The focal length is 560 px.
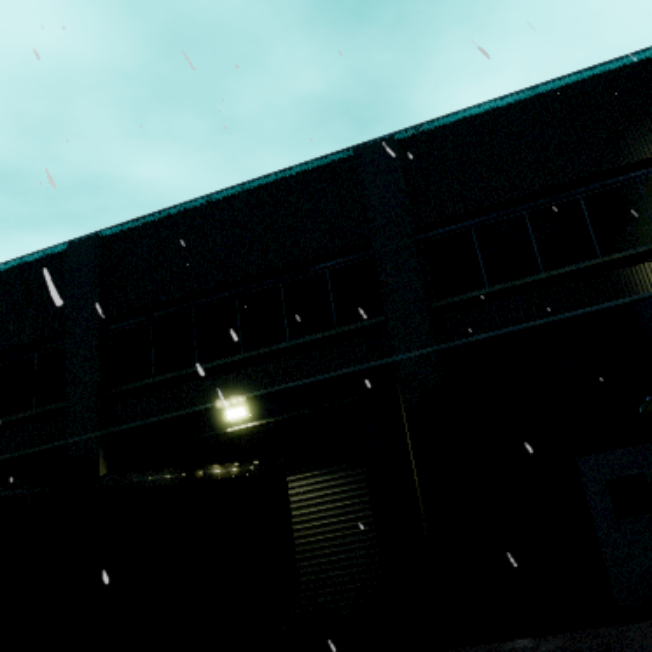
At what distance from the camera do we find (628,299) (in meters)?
9.61

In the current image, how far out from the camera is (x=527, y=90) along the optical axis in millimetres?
11109

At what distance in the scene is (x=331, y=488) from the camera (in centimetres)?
1194

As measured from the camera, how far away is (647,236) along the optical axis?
9.97m

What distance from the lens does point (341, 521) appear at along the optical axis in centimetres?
1172

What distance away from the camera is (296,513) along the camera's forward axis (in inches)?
479

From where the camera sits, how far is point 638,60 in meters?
10.4

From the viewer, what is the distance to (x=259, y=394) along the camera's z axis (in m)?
12.4

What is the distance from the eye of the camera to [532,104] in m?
11.3
